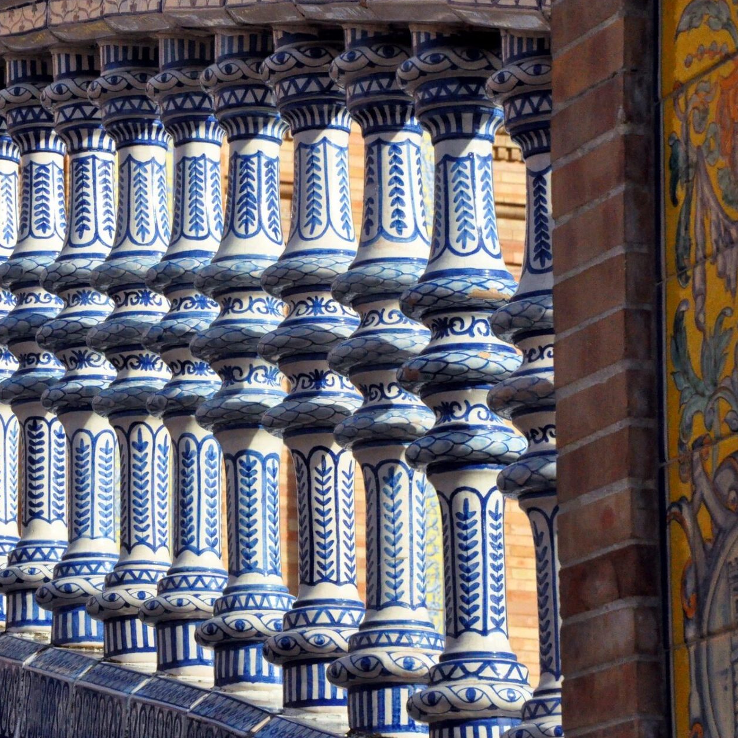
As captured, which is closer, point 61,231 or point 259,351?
point 259,351

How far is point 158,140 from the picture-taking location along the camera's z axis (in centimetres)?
754

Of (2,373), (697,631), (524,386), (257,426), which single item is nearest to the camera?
(697,631)

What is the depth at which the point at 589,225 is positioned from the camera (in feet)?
15.1

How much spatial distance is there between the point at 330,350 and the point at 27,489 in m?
1.55

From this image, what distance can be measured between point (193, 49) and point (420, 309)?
1.29m

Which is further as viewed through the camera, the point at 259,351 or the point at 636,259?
the point at 259,351

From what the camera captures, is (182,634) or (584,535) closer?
(584,535)

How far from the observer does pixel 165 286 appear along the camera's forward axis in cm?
714

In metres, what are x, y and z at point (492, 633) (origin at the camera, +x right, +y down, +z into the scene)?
(0.19, 0.42, 5.97)

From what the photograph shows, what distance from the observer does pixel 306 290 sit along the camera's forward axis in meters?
6.67

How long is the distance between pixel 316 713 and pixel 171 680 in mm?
601

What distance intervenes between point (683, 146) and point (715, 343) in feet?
0.93

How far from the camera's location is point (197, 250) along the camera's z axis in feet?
23.5

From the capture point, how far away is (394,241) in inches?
254

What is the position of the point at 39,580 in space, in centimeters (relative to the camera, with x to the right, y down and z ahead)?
(-68, 44, 786)

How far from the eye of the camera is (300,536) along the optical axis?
6.69 meters

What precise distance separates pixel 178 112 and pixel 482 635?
168 cm

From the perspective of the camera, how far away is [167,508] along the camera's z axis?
738 centimetres

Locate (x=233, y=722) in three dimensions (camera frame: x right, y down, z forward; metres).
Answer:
(-0.24, 0.63, 6.70)

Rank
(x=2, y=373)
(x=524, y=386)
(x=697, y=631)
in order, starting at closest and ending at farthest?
1. (x=697, y=631)
2. (x=524, y=386)
3. (x=2, y=373)

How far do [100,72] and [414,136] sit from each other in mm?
1231

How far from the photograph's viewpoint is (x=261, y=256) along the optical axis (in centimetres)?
692
